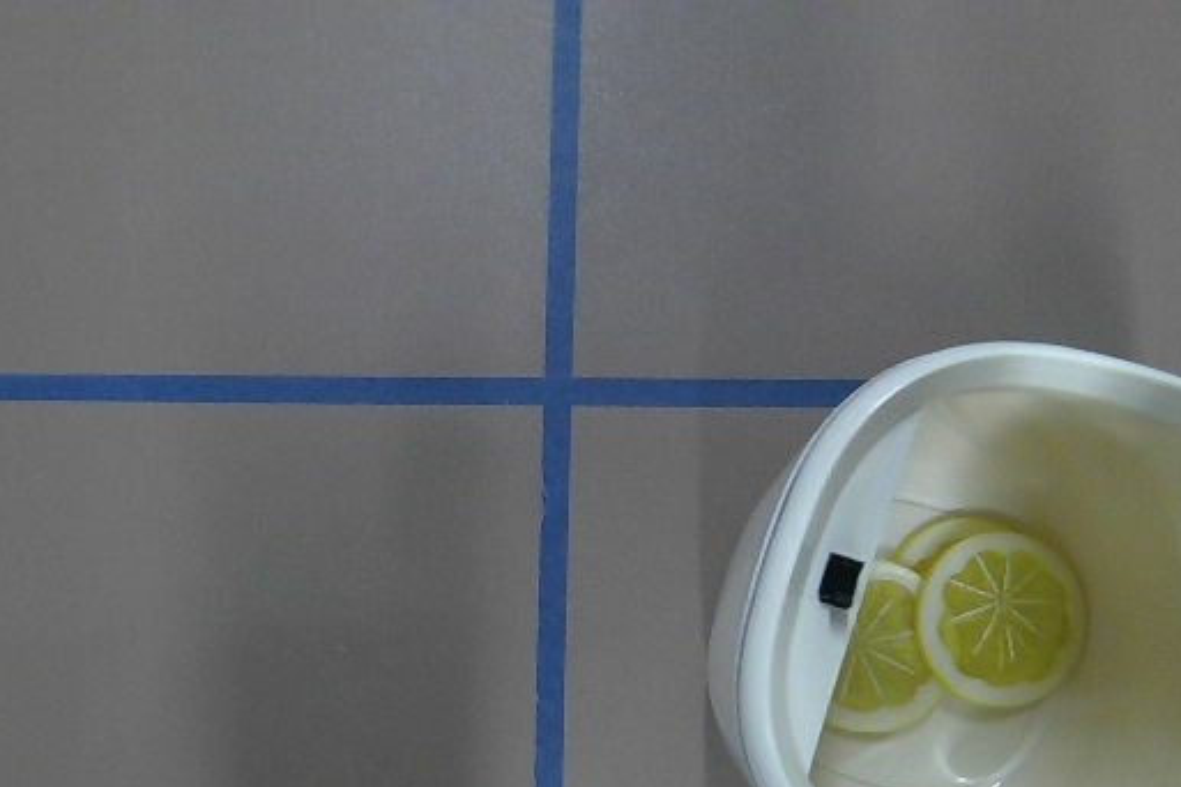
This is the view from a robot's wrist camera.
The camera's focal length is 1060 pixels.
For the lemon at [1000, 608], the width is 6 centimetres.
